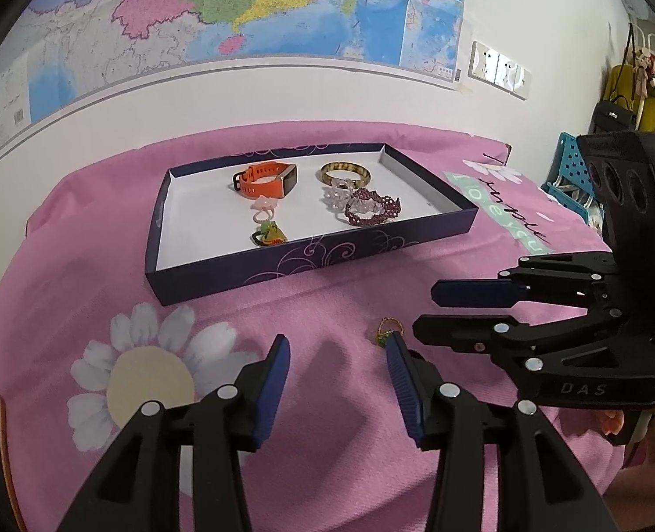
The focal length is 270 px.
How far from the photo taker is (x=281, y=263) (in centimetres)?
18.5

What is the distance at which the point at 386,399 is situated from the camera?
0.133m

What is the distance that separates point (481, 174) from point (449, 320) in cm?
40.9

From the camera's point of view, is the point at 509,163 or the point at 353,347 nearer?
the point at 353,347

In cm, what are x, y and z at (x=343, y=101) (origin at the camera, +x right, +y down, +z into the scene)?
(2.4, -27.2, 38.7)

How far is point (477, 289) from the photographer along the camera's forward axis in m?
0.145

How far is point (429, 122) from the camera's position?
1.521 feet

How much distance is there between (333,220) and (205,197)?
14.6 centimetres

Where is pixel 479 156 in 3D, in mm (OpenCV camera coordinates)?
(350, -258, 517)

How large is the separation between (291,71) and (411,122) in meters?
0.251

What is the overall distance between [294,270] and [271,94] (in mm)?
307

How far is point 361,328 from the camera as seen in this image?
0.168m

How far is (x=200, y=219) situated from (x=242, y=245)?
0.210ft

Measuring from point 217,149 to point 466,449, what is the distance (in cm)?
41.6

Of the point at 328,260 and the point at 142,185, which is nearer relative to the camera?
the point at 328,260

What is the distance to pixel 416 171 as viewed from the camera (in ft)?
1.045

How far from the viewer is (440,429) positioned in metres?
0.063

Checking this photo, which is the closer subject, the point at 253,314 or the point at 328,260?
the point at 253,314

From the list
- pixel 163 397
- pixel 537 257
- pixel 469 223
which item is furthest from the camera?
pixel 469 223

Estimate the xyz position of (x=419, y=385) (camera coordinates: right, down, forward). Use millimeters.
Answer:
(30, 40, 79)

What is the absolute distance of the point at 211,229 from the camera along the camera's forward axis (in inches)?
9.04

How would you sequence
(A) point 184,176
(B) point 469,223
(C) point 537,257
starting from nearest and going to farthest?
(C) point 537,257 → (B) point 469,223 → (A) point 184,176

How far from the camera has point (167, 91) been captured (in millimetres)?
275
